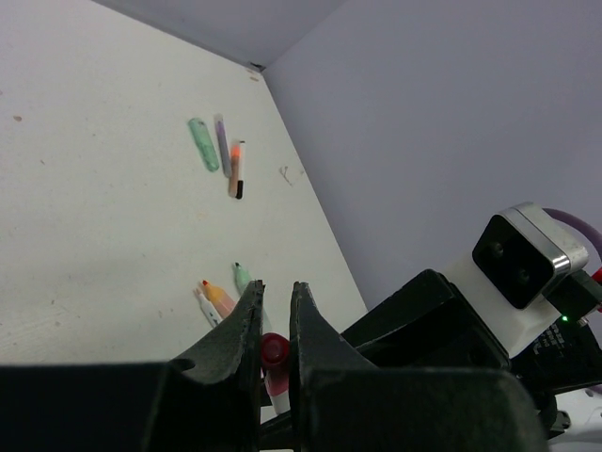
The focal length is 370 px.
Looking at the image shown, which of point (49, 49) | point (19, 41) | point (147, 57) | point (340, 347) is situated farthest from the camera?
point (147, 57)

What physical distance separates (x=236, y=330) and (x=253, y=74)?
792mm

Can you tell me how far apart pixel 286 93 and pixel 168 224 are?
1.795 ft

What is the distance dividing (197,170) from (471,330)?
436mm

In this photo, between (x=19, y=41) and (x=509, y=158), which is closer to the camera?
(x=19, y=41)

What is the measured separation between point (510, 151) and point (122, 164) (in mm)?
632

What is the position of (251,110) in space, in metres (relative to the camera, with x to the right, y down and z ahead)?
(-0.109, -0.233, 0.722)

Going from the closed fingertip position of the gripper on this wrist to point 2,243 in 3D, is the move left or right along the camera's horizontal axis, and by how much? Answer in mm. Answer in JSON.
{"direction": "left", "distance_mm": 240}

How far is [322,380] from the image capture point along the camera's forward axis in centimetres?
4.0

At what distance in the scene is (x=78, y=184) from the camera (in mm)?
369

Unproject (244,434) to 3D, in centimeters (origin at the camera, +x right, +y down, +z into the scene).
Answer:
(-1.3, 4.3, 7.6)

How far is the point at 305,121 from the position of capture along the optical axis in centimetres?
85.2

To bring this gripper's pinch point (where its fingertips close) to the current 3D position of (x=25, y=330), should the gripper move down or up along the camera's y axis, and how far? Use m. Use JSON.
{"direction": "down", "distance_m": 0.055}

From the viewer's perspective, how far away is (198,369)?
0.230 ft

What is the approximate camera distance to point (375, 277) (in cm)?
80.3

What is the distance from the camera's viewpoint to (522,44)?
0.636 metres

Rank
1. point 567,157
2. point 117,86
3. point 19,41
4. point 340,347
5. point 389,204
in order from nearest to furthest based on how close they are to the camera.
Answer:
point 340,347 < point 19,41 < point 117,86 < point 567,157 < point 389,204

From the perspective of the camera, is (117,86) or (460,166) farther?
(460,166)

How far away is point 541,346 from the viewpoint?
227mm

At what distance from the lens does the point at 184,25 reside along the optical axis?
2.138 ft

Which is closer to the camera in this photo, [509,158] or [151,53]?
[151,53]

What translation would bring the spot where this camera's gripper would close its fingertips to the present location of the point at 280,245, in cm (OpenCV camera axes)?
(-3.5, 0.3, 46.2)

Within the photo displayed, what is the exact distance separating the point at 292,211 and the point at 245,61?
38.7 cm

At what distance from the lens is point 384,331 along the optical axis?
191mm

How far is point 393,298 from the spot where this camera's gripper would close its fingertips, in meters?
0.077

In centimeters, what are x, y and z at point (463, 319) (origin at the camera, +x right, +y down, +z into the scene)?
(8.1, 4.7, 18.9)

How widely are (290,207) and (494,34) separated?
48.4 cm
